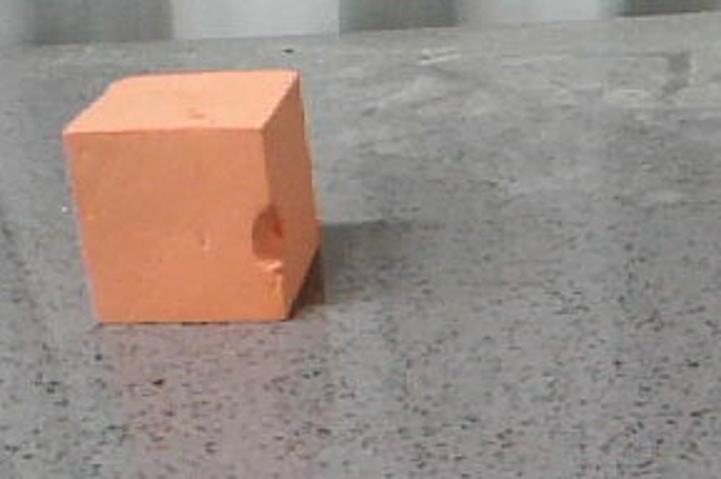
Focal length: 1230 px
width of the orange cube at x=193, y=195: 77 mm
